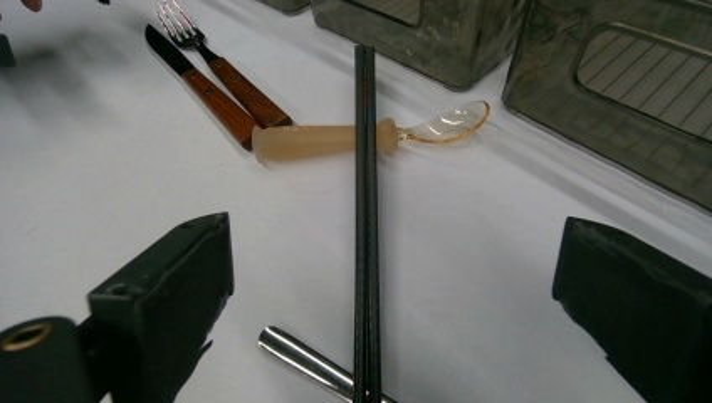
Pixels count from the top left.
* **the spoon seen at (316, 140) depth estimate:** 19.9 cm.
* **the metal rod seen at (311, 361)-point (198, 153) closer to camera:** The metal rod seen at (311, 361).
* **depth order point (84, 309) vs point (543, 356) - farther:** Point (84, 309).
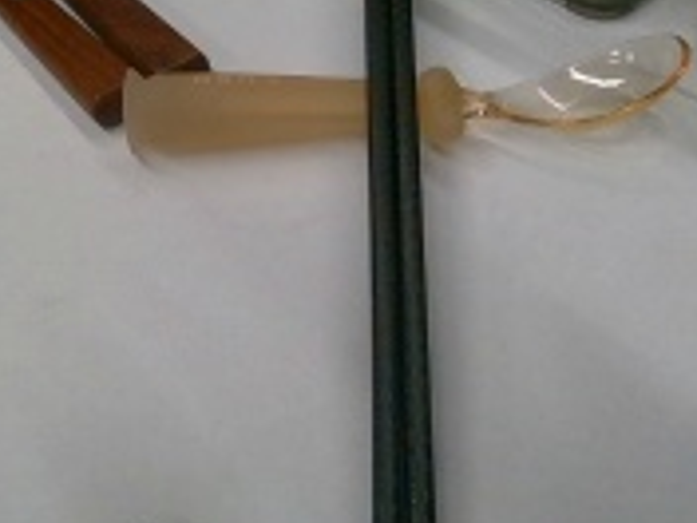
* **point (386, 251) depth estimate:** 17.2 cm.
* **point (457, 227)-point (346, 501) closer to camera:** Point (346, 501).
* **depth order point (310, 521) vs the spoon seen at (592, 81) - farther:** The spoon seen at (592, 81).
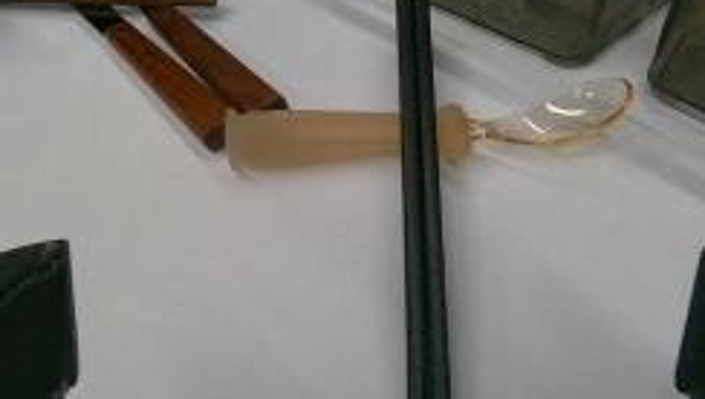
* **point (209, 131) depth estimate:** 21.6 cm.
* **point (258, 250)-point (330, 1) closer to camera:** Point (258, 250).
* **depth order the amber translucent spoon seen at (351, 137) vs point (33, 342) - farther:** The amber translucent spoon seen at (351, 137).
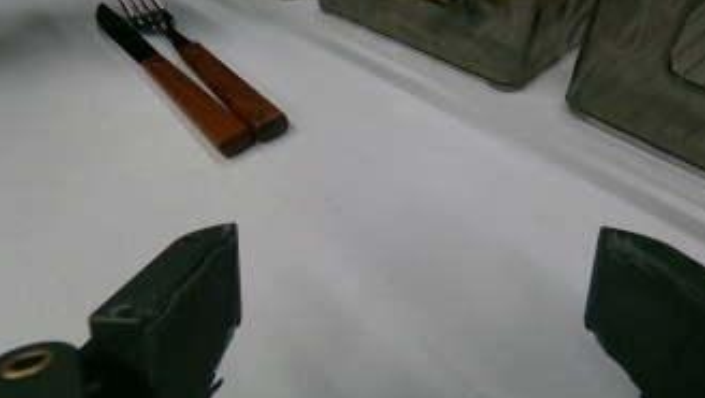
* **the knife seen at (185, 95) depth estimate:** 23.0 cm.
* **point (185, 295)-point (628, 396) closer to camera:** Point (185, 295).
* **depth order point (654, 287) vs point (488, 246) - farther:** Point (488, 246).
